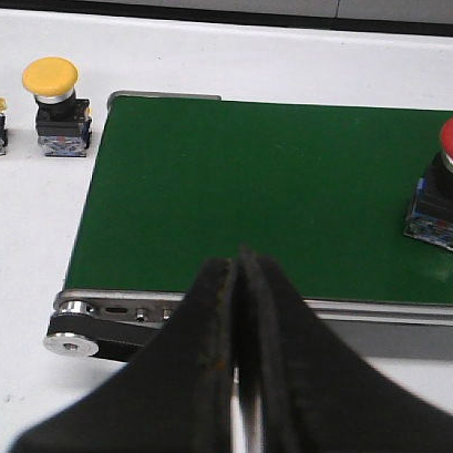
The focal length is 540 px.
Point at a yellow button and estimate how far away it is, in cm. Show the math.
Location: (48, 76)
Edges: (22, 76), (76, 76)
Apparent span = 76 - 22 = 54 px
Physical span ≈ 3.7 cm
Distance from the camera = focal length · physical span / apparent span = 540 · 3.7 / 54 = 37.0 cm
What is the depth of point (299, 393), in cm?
6.6
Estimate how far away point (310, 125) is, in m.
0.371
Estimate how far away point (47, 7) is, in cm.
56.0
